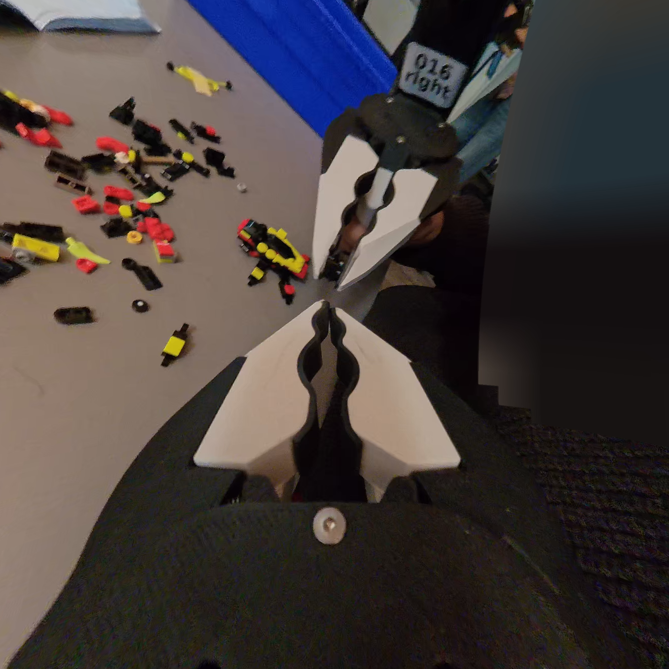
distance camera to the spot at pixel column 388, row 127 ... 19 centimetres.
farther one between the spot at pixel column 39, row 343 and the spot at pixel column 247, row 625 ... The spot at pixel column 39, row 343.
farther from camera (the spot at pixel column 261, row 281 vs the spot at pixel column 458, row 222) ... The spot at pixel column 458, row 222.
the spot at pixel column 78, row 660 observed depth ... 4 centimetres.
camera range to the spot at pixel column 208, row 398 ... 8 centimetres.
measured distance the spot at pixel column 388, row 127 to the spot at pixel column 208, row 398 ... 20 centimetres.
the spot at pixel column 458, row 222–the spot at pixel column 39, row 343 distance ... 35 centimetres.
